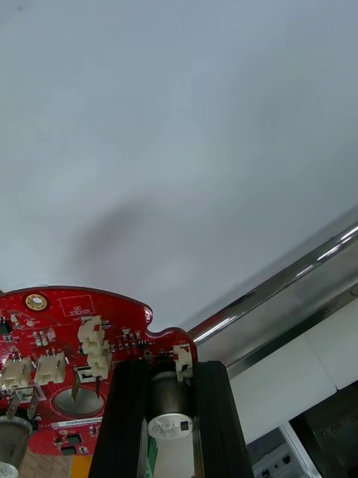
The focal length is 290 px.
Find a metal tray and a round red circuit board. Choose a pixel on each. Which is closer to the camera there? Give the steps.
Metal tray: pixel (283, 284), depth ≈ 18.6 cm
Round red circuit board: pixel (66, 329), depth ≈ 9.4 cm
Depths: 9.4 < 18.6
Closer: round red circuit board
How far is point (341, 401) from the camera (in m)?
0.449
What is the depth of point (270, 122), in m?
0.152
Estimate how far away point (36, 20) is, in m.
0.119
